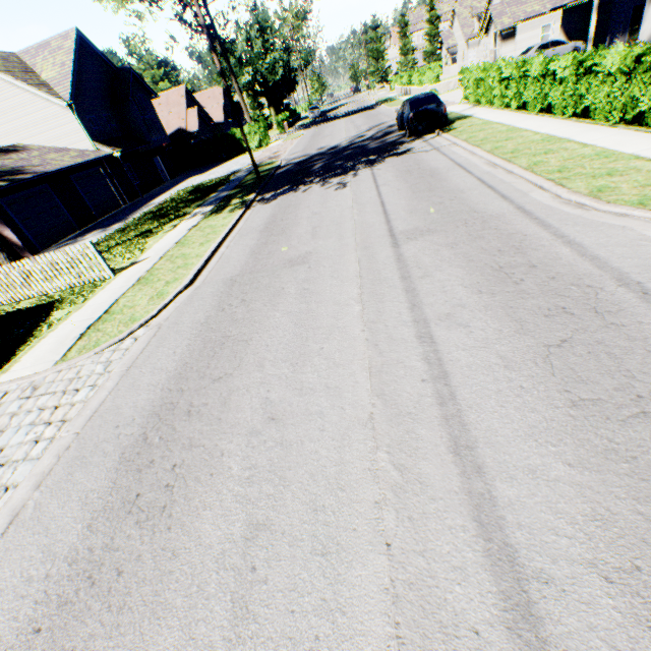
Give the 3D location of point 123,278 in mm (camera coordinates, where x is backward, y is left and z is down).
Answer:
(-10156, 6300, -1476)

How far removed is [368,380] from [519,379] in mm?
1681

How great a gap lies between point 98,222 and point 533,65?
25.8 meters

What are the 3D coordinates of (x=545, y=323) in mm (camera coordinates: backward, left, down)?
(-4117, -2786, -19)

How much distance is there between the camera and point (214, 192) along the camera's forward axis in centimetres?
1869

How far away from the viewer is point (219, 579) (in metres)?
2.79

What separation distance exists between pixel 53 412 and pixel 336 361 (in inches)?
189

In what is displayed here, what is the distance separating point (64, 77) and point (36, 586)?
31690mm

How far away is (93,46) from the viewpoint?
2508 cm

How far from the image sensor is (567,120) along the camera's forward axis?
36.7ft

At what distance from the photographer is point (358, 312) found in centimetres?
542

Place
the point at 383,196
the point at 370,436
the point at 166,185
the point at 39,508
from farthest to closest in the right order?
the point at 166,185 > the point at 383,196 > the point at 39,508 > the point at 370,436

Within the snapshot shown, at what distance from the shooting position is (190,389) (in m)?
4.96

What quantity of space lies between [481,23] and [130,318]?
169 feet

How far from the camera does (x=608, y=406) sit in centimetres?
308

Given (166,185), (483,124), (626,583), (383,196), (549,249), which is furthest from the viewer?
(166,185)

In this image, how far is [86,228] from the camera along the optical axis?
2141cm

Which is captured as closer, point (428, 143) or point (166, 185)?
point (428, 143)

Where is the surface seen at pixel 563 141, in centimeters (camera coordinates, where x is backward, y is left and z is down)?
(-945, -689, -533)

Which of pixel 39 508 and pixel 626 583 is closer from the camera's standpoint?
pixel 626 583

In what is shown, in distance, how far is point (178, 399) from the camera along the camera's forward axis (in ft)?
15.9

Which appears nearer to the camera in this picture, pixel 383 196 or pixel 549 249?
pixel 549 249

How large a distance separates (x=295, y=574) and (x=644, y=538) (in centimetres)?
257
